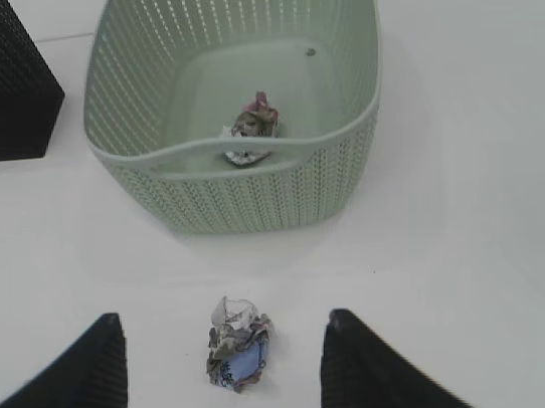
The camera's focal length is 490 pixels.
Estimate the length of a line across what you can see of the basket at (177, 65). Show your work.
Real size ~ 14.6 cm
Edges: (84, 116), (376, 116)
Size in the image = 376 - 84 = 292 px
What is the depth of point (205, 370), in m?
0.262
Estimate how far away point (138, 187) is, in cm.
25.1
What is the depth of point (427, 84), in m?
0.340
